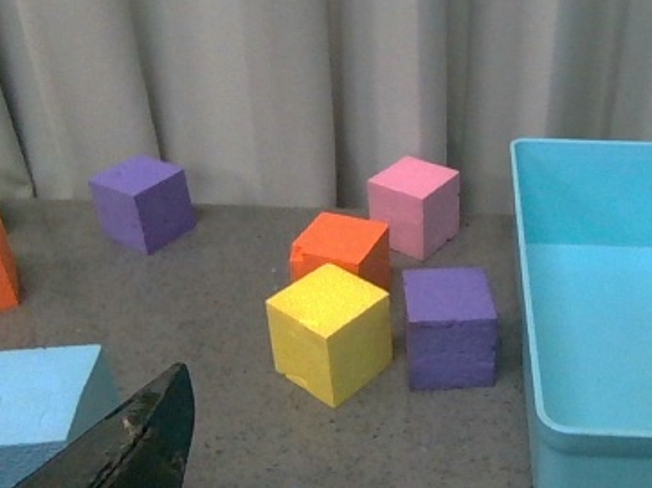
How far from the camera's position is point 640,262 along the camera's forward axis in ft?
1.95

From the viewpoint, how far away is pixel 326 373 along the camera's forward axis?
1.528 feet

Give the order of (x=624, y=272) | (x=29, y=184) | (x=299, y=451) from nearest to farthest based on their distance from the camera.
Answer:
1. (x=299, y=451)
2. (x=624, y=272)
3. (x=29, y=184)

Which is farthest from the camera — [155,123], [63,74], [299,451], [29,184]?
[29,184]

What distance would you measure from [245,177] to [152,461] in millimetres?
641

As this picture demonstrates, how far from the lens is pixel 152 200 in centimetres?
65.1

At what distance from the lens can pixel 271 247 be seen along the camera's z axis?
0.66m

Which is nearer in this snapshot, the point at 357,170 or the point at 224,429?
the point at 224,429

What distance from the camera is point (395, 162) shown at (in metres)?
0.69

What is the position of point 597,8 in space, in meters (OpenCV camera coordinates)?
(0.242, -0.211, 0.611)

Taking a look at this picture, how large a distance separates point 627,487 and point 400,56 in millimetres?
418

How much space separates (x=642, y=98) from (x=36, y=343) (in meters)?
0.56

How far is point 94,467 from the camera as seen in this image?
3.24 inches

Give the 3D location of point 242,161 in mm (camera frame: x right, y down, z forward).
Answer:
(-80, -81, 714)

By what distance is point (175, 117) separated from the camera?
28.20 inches

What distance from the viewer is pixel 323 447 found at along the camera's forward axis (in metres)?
0.45

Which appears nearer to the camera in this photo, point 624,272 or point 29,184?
point 624,272

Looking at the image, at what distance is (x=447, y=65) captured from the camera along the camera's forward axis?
64.8 cm

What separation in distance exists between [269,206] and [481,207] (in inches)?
8.46

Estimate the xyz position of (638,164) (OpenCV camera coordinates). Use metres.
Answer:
(0.264, -0.067, 0.578)

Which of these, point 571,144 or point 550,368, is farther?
point 571,144

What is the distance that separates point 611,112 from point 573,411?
1.117 ft

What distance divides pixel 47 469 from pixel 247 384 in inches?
16.99
